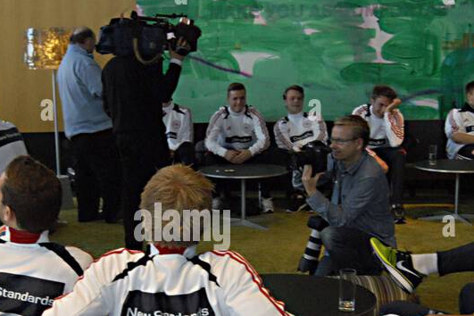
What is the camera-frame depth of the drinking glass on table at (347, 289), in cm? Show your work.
Edges: (347, 272), (347, 312)
True size parallel to the image plane ≈ 15.8 cm
Size in the image = 312 - 272 = 40 px
Focal length ≈ 940 px
Distance from the camera = focal length · true size / size in the image = 940 · 15.8 / 40 = 371.3 cm
